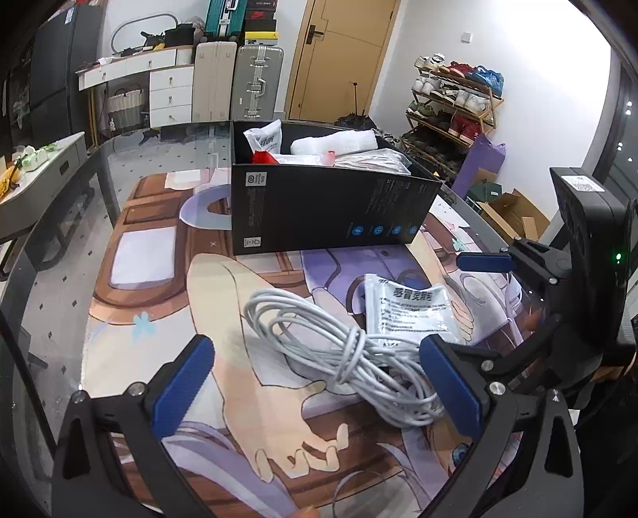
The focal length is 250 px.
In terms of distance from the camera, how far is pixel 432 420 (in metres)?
0.110

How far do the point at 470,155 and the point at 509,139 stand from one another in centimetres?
36.5

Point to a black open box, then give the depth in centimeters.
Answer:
[331,207], 17.7 centimeters

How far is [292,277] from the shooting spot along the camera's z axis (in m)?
0.179

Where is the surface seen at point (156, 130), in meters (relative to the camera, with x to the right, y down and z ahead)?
(-1.274, -1.060, 1.406)

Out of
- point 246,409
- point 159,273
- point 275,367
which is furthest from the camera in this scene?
point 159,273

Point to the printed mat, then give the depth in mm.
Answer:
[139, 318], 125 mm

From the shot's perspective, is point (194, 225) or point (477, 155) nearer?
point (194, 225)

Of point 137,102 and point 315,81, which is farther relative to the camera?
point 315,81

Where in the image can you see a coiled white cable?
(351, 354)

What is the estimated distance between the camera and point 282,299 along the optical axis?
0.119 m

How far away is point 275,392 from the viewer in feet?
0.388

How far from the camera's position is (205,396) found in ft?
0.349

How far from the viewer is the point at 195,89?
1.271 meters

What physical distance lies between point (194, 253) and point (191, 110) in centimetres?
187.8

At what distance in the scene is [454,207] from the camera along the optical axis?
360 mm

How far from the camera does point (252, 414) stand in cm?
10.6

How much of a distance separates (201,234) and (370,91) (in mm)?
2770

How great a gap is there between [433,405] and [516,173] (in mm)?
1684

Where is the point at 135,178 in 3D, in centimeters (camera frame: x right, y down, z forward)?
(-100.0, -47.7, 100.9)

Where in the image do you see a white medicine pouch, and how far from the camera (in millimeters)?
(410,312), 168 millimeters
